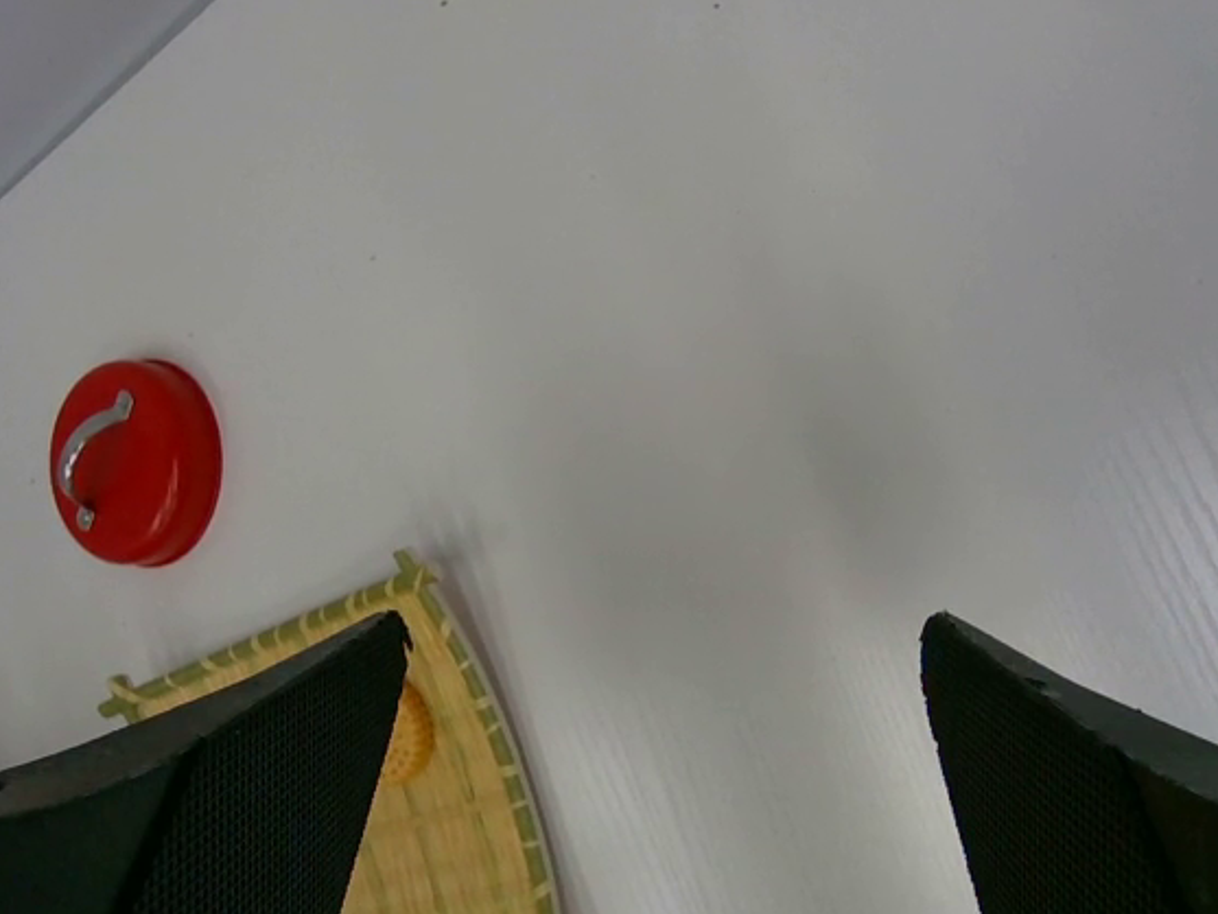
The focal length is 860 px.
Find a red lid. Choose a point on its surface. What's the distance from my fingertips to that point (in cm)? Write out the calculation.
Where the fingertips would meet: at (656, 626), depth ~ 14.9 cm
Red lid: at (136, 438), depth ~ 42.3 cm
Forward = object depth - fingertip depth = 42.3 - 14.9 = 27.4 cm
Right of the fingertips ~ -26.6 cm
Down from the fingertips ~ -5.6 cm
Distance = sqrt(forward**2 + right**2 + down**2) = sqrt(27.4**2 + (-26.6)**2 + (-5.6)**2) = 38.6 cm
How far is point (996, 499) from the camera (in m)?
0.29
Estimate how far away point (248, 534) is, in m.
0.42
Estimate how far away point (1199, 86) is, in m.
0.26
